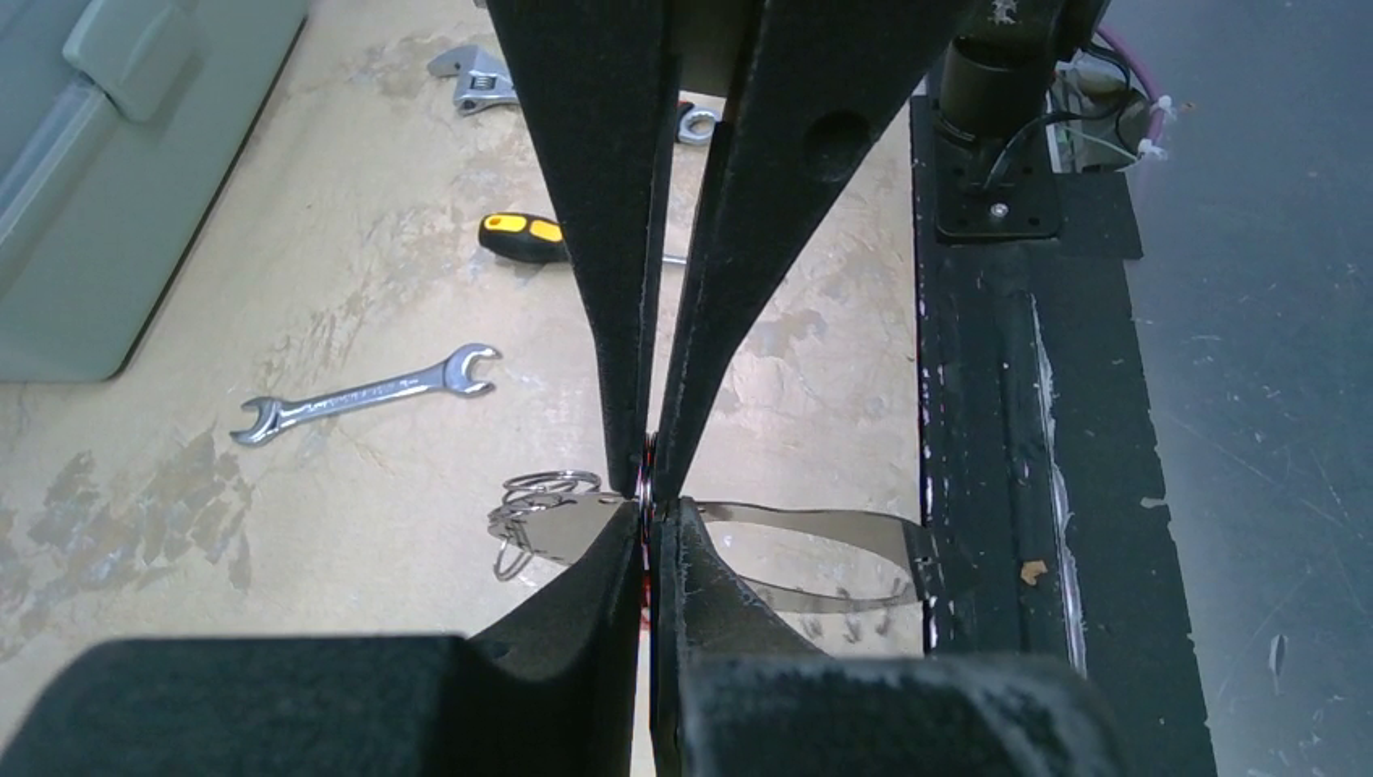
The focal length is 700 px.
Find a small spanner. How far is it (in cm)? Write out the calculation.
Pixel: (446, 376)
Endpoints: (253, 425), (470, 370)
Size in pixels = √((470 − 253)² + (425 − 370)²) = 224 px
Physical size ≈ 14.3 cm
Depth = focal length × physical size ÷ size in pixels = 700 × 14.3 ÷ 224 = 44.7 cm
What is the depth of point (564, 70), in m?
0.074
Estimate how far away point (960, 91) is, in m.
0.406
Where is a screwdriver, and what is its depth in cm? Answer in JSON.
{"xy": [522, 235], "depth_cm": 43.9}
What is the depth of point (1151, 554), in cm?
32.0
